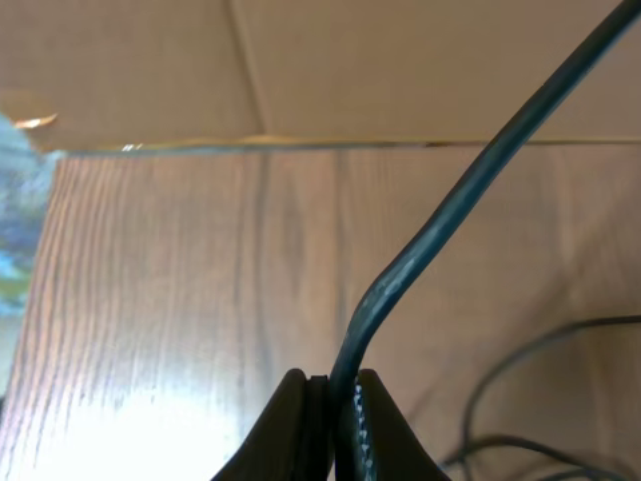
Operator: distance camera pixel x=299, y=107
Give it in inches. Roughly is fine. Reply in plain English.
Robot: Pixel x=299, y=107 appears at a camera distance of 14 inches.
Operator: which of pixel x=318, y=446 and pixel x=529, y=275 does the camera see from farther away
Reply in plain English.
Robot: Looking at pixel x=318, y=446 and pixel x=529, y=275, the one further back is pixel x=529, y=275.
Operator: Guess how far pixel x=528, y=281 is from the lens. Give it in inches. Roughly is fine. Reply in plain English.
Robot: The distance between the lens and pixel x=528, y=281 is 14 inches.
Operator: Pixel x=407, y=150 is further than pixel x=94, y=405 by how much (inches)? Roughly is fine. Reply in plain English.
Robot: The depth of pixel x=407, y=150 exceeds that of pixel x=94, y=405 by 3 inches.
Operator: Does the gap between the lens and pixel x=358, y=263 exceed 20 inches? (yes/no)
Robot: no
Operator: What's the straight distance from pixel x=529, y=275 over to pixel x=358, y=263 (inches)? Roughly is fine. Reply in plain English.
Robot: The estimated distance from pixel x=358, y=263 to pixel x=529, y=275 is 6 inches.
